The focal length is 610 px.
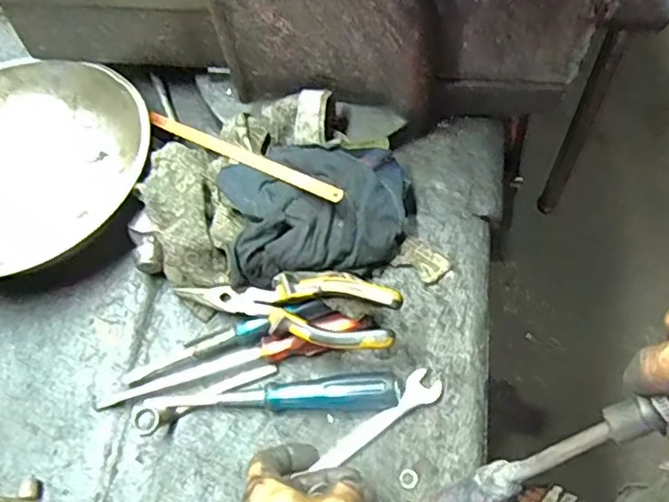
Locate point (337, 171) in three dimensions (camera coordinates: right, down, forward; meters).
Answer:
(0.003, -0.068, 0.519)

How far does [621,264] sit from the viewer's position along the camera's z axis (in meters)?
1.400

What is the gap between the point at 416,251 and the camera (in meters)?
0.529

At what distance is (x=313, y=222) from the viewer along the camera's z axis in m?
0.494

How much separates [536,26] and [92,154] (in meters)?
0.437

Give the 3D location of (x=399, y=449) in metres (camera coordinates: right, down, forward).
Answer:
(0.051, 0.155, 0.473)

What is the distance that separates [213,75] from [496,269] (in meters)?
1.003

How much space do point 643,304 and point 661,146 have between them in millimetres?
411

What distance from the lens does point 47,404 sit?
500mm

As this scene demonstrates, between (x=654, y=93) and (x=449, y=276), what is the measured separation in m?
1.297

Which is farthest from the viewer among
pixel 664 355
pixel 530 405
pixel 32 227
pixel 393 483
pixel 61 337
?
pixel 530 405

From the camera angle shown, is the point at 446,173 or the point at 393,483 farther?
the point at 446,173

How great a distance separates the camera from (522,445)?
4.013 feet

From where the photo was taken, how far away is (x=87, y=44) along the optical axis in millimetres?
582

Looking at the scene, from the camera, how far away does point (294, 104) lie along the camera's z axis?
53.2 cm

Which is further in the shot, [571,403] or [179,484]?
[571,403]

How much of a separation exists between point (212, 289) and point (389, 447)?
191 millimetres

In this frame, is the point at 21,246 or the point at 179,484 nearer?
the point at 179,484

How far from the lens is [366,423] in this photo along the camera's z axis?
483 millimetres

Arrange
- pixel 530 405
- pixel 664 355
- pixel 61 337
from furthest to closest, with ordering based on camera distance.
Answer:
pixel 530 405 → pixel 61 337 → pixel 664 355

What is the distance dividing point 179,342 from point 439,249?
9.46 inches

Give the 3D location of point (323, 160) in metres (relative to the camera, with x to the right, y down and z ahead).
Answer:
(-0.010, -0.078, 0.522)

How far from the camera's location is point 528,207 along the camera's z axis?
1.443 meters
